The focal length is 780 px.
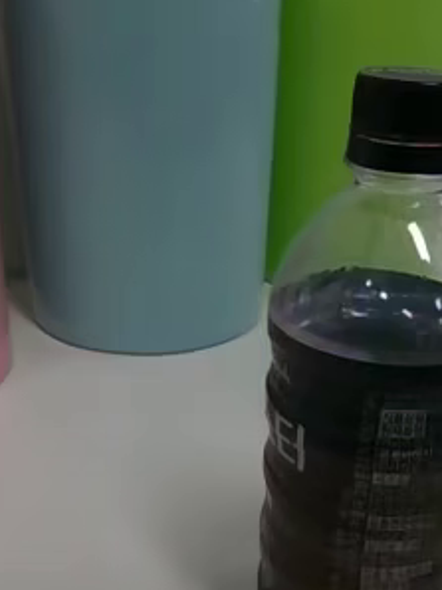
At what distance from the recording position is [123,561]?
0.29 metres

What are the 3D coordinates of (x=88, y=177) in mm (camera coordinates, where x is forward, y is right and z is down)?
(435, -70, -61)

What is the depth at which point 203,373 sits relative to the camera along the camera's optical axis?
17.67 inches

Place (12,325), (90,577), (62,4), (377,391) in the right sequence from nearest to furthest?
(377,391), (90,577), (62,4), (12,325)

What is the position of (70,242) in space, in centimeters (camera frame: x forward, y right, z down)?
(45.6, -8.4, -2.8)

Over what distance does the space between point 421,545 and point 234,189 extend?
276 mm

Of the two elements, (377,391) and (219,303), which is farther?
(219,303)

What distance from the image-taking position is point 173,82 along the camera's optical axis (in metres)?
0.42

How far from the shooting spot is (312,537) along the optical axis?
221 mm

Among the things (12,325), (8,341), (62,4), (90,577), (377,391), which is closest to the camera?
(377,391)

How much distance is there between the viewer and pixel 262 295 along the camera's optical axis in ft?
1.76

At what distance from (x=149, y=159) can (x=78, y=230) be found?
5.9 cm

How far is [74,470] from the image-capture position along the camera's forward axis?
355 mm

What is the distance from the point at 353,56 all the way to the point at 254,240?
0.423ft

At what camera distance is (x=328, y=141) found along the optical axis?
519 mm

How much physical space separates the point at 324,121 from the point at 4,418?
272 millimetres

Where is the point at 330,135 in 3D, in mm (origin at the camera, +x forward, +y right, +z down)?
(517, 71, -101)

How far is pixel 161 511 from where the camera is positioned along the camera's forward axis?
323mm

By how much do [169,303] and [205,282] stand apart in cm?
2.4

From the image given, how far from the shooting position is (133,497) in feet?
1.09

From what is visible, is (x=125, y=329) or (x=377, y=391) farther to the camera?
(x=125, y=329)

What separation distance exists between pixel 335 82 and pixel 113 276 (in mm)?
187

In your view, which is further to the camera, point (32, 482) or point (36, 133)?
point (36, 133)
